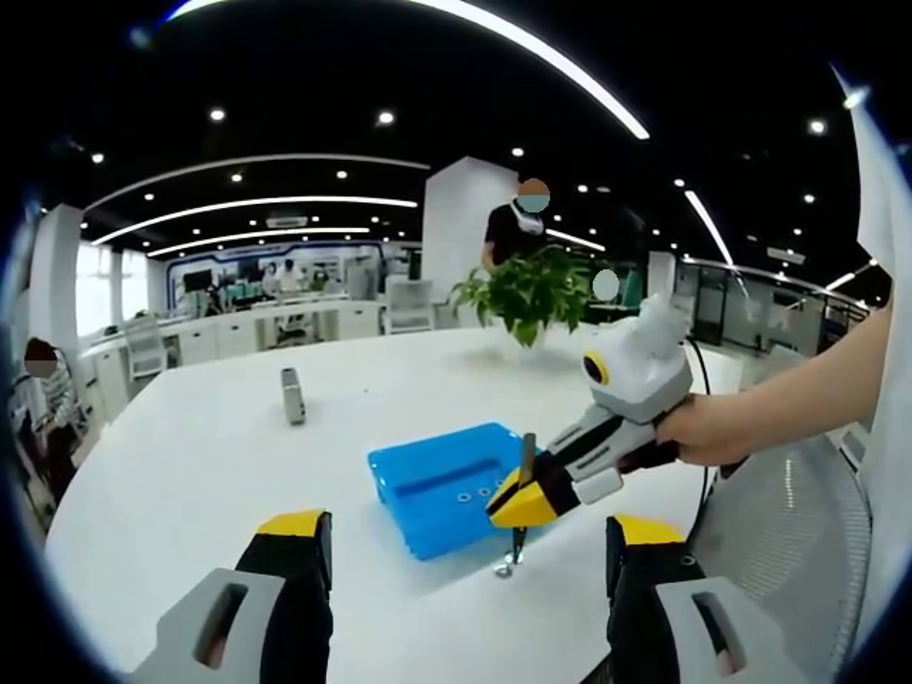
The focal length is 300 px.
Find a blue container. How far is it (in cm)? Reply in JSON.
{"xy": [438, 483], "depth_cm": 32.4}
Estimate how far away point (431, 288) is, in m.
3.015
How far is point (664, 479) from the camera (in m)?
0.324
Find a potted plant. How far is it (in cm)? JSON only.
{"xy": [536, 291], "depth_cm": 71.5}
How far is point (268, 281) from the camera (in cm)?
417.5
